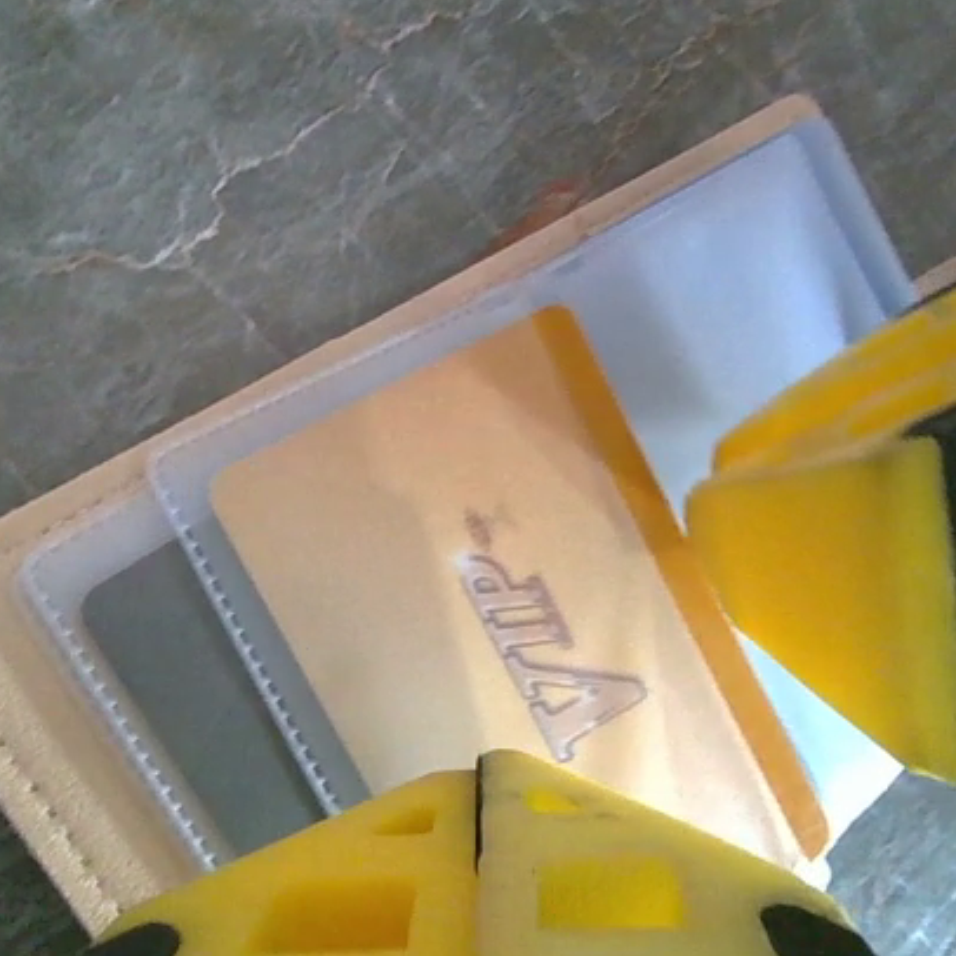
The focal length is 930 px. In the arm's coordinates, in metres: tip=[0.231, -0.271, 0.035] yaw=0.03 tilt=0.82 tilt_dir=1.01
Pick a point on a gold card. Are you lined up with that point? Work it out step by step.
Gold card: pixel (465, 554)
Going straight down, the gripper lands at: (409, 782)
Error right in the picture ≈ 0.007 m
Error up in the picture ≈ 0.028 m
Picture right, in the arm's axes = (cos(yaw), sin(yaw)) = (cos(0.03), sin(0.03)) = (1.000, 0.030)
Picture up, in the arm's axes = (-sin(yaw), cos(yaw)) = (-0.030, 1.000)
Move = error right * picture right + error up * picture up = 0.007 * (1.000, 0.030) + 0.028 * (-0.030, 1.000) = (0.006, 0.028) m
Goal = tip + move = (0.231, -0.271) + (0.006, 0.028) = (0.237, -0.243) m
Length of the move = sqrt(0.006^2 + 0.028^2) = 0.029 m
Lined up (within 0.02 m)? 0.029 >= 0.02, so no
